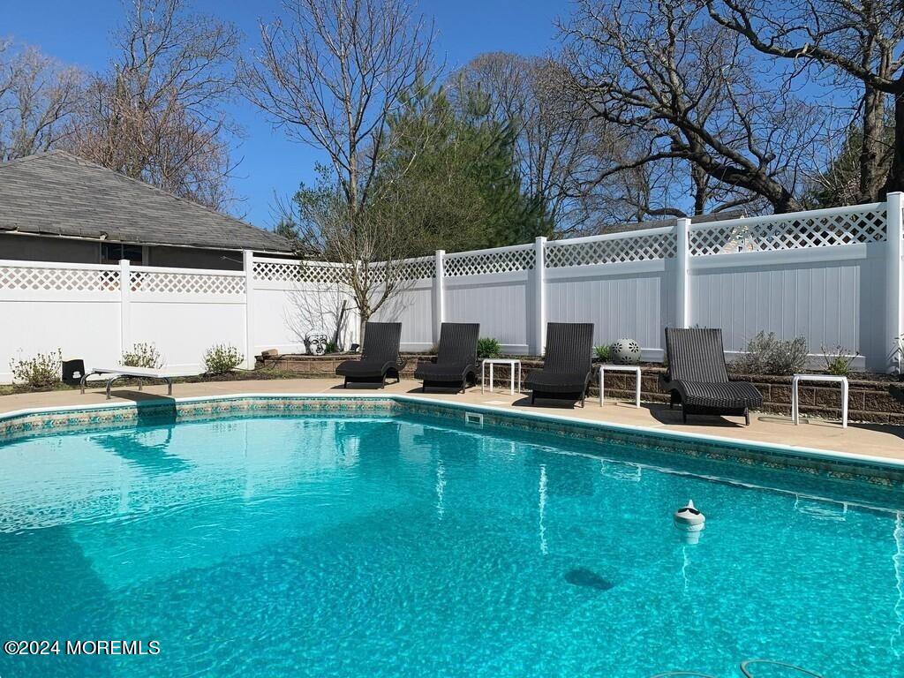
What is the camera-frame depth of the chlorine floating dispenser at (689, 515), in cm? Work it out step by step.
Edge pixels: (680, 507), (699, 531)
Real size parallel to the image plane ≈ 21.1 cm
Size in the image = √((699 − 680)² + (531 − 507)²) = 31 px
Focal length ≈ 650 px
Distance from the camera = focal length × real size / size in the image = 650 × 21.1 / 31 = 442.4 cm
